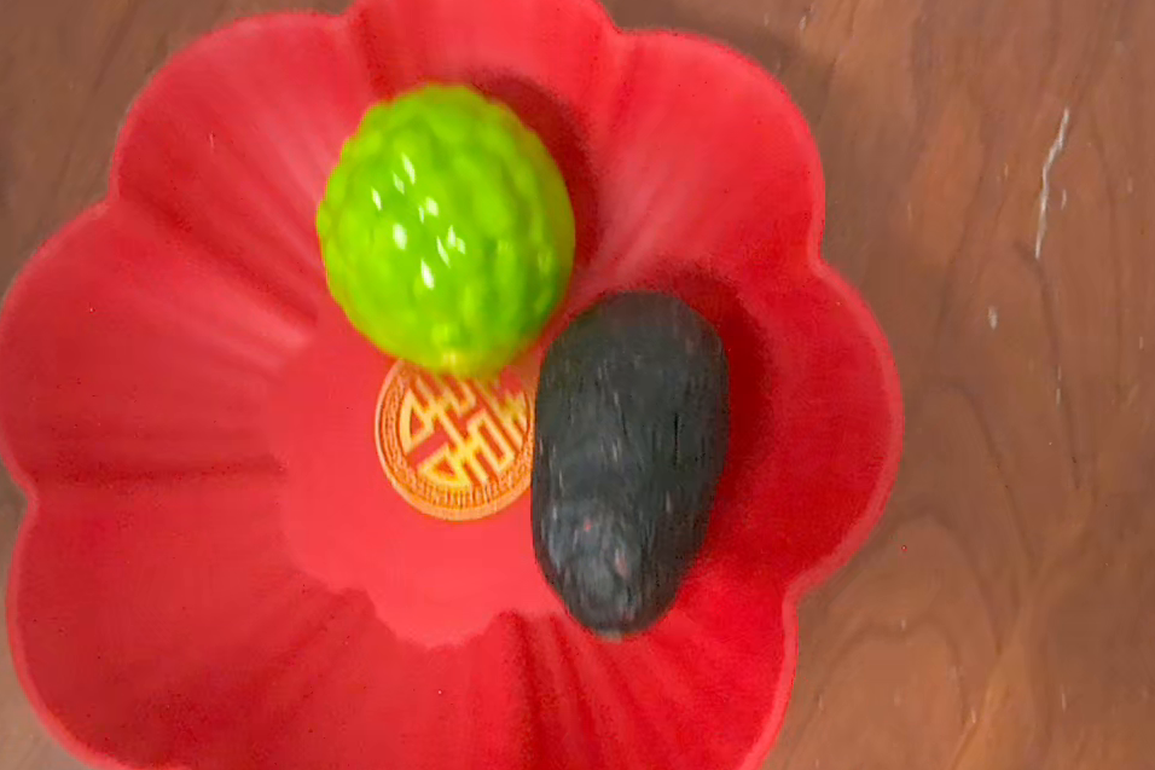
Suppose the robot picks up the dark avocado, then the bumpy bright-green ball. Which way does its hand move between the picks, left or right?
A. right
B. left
B.
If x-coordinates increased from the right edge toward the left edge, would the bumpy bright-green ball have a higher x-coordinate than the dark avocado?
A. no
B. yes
B.
